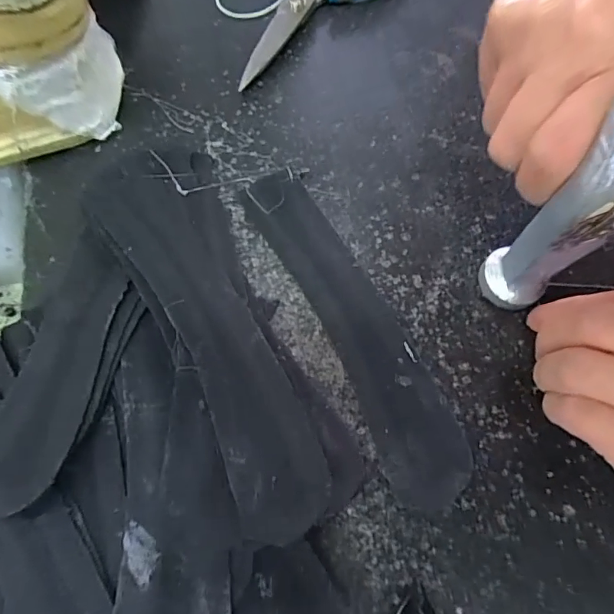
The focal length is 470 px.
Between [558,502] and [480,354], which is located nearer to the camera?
[558,502]

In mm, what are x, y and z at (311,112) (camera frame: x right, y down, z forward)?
(3, -111, 273)

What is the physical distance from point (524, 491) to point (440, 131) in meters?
0.194

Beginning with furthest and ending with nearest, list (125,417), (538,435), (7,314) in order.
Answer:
(7,314), (538,435), (125,417)

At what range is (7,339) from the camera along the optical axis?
20.3cm

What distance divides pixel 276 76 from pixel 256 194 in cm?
9.3

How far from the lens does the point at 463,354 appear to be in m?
0.209

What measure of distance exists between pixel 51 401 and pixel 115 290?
50 millimetres

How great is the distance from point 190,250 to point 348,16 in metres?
0.207

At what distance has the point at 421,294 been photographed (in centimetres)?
22.3

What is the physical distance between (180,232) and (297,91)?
0.123 meters

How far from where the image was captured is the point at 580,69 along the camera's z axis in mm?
155

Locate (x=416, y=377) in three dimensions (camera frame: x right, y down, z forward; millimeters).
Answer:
(48, 31, 203)

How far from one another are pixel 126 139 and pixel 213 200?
0.224ft

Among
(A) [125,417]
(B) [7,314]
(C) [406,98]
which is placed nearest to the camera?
(A) [125,417]

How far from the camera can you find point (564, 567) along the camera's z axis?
17.1cm

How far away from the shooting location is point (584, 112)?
15.3 centimetres

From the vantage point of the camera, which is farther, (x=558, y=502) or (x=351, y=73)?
(x=351, y=73)

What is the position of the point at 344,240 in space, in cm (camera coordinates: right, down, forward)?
(1.9, -3.3, 23.5)

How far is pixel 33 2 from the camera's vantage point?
0.202 m

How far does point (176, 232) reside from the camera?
21.6 centimetres

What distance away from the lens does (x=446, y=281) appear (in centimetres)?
22.6

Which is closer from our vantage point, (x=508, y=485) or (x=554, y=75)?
(x=554, y=75)
